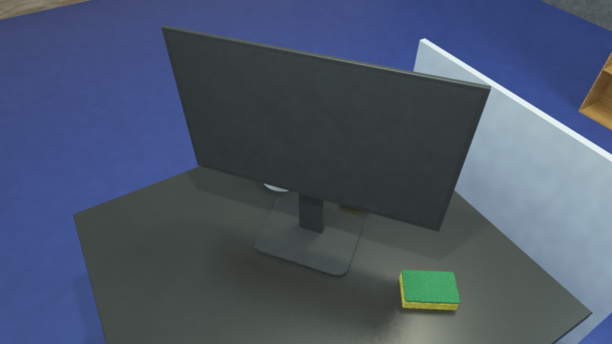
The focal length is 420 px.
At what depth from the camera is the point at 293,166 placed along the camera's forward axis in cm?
82.3

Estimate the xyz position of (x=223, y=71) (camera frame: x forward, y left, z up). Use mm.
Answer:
(721, 142, 172)

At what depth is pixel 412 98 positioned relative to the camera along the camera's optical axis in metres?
0.627

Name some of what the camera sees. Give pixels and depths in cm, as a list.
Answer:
- sponge [429, 290]: 83.8 cm
- monitor [324, 138]: 74.3 cm

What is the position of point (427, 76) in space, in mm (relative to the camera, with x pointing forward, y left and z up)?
(596, -171, 135)

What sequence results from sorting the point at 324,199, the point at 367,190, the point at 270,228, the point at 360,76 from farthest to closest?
the point at 270,228, the point at 324,199, the point at 367,190, the point at 360,76

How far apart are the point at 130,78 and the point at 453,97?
2421 millimetres

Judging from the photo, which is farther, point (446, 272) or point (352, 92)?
point (446, 272)

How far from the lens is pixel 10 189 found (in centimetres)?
195.3

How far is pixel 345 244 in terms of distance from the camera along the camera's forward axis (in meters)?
0.942

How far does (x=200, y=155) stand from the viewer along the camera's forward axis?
90.6cm

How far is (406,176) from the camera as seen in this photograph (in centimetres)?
73.7

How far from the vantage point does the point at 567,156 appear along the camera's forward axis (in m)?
1.001

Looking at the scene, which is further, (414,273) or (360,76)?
(414,273)

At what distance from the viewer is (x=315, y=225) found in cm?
94.9

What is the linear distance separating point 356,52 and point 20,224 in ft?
6.895

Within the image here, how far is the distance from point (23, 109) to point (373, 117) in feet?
7.943

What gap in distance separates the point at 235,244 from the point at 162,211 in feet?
0.688
